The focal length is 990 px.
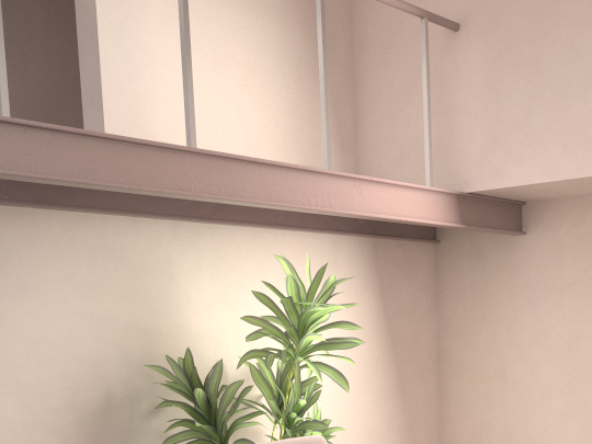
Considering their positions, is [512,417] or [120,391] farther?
[512,417]

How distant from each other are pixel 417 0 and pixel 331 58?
2.04 feet

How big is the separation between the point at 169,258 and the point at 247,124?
1042mm

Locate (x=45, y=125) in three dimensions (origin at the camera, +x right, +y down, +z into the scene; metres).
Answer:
(-0.91, -0.33, 4.00)

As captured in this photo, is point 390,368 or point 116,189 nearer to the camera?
point 116,189

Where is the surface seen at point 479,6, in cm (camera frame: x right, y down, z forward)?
(107, -122, 606)

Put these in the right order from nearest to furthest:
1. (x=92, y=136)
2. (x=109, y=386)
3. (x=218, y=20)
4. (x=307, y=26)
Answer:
(x=92, y=136) → (x=109, y=386) → (x=218, y=20) → (x=307, y=26)

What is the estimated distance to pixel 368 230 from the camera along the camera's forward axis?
646 cm

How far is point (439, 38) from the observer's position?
625cm

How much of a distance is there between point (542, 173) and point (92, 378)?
270 centimetres

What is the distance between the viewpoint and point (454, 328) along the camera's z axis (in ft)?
22.4

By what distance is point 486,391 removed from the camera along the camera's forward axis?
662 centimetres

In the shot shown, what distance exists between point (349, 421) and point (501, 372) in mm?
1146

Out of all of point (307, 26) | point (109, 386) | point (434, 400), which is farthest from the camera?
point (434, 400)

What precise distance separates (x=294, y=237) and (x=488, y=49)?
1551 mm

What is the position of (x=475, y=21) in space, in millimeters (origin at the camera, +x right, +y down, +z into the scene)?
(1049, -1138, 6076)

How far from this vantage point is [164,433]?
5.13 m

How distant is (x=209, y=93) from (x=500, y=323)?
7.80ft

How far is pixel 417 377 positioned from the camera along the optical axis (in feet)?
22.0

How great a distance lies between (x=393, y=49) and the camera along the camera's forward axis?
6484 mm

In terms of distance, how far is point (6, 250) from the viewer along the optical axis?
4646 millimetres

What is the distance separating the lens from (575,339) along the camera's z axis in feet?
20.3

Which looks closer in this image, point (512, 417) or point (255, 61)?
point (255, 61)
